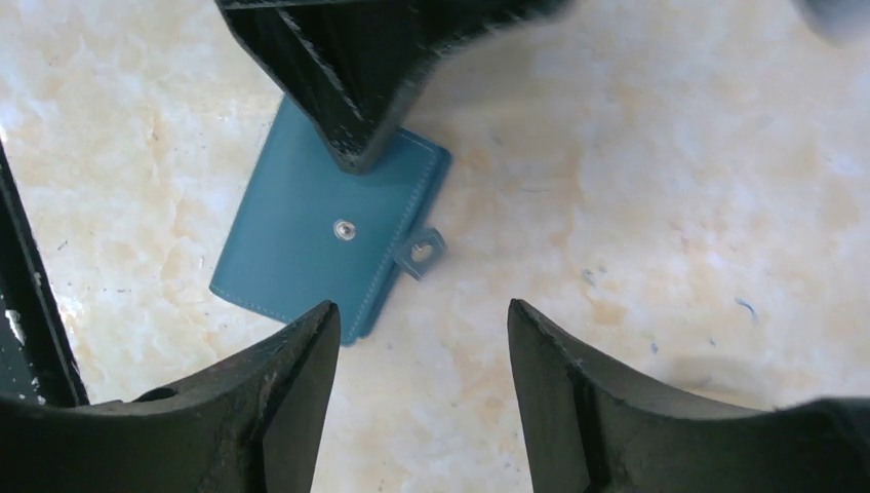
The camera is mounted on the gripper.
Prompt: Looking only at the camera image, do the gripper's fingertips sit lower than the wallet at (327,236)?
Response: yes

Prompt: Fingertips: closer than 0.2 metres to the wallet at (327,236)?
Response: yes

